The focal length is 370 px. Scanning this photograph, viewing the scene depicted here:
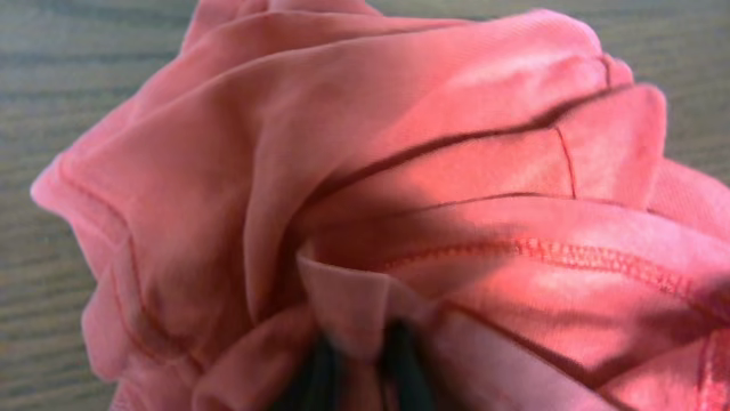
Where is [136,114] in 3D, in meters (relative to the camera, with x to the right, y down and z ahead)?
(-0.066, -0.026, 0.105)

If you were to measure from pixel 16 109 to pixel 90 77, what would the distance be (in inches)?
1.00

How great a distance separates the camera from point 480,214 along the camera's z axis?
0.100 meters

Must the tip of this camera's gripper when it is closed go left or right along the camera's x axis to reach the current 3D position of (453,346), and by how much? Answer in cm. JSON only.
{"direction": "right", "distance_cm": 2.4}

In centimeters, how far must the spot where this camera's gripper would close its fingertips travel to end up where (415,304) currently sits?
1.6

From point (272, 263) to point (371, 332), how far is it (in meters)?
0.031

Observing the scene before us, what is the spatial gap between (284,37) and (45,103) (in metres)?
0.092

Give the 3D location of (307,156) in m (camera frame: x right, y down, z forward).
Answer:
(-0.015, -0.012, 0.093)

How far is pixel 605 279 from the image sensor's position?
0.106 metres

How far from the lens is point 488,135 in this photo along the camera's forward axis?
10.5 centimetres

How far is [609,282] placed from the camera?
106 mm

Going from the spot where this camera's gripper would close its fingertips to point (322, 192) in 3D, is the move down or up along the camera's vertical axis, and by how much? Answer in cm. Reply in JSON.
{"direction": "up", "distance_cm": 3.7}

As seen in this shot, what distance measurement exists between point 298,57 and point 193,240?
0.184 ft

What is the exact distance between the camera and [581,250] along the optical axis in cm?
10.4

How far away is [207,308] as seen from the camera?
10.0 centimetres

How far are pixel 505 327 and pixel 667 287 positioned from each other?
5.3cm

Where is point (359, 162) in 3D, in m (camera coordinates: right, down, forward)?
(-0.002, -0.011, 0.096)

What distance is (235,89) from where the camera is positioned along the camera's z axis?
9.7 cm

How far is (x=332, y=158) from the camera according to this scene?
9.4cm

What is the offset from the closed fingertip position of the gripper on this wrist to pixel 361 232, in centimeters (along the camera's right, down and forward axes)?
(-0.1, -2.7, 0.3)

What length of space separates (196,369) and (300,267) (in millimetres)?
41

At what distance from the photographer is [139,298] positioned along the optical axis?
99mm
